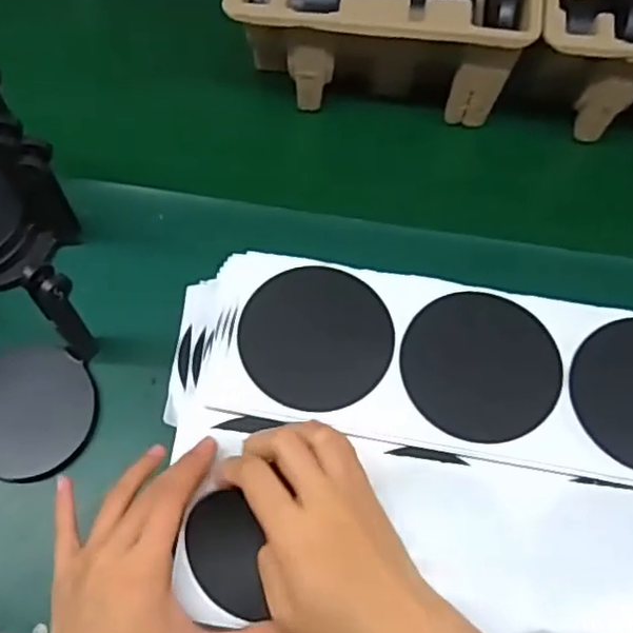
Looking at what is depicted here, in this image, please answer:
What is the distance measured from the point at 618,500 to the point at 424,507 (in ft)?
0.357

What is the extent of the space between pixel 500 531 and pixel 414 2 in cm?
37.0

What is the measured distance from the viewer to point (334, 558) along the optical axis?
1.121 feet

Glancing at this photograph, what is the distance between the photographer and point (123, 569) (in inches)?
13.79

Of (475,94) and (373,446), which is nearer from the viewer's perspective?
(373,446)

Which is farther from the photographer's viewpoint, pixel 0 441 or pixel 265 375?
pixel 0 441

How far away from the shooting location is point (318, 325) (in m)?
0.442

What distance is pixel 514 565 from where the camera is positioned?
398 millimetres

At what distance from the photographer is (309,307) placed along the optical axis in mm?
446

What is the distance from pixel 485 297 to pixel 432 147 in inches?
8.40

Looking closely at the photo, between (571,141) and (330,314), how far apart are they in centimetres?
30.0

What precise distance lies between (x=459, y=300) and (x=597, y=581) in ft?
0.587

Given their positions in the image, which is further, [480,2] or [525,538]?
[480,2]

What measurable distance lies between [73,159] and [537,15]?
755 mm

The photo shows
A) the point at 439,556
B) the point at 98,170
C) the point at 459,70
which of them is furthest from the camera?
the point at 98,170

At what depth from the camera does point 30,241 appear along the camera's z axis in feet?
1.717

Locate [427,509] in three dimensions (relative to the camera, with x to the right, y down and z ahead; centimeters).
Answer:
(6.3, 11.3, 40.6)

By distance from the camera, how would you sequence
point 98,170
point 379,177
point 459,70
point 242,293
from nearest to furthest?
1. point 242,293
2. point 459,70
3. point 379,177
4. point 98,170

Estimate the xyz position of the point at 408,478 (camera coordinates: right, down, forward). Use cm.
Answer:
(5.3, 9.6, 41.2)

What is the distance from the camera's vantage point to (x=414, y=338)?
1.419 ft

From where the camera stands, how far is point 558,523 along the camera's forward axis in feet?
1.330

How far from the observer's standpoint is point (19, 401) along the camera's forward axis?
0.486 meters

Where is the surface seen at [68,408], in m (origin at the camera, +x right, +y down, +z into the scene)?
(-0.178, 0.066, 0.482)
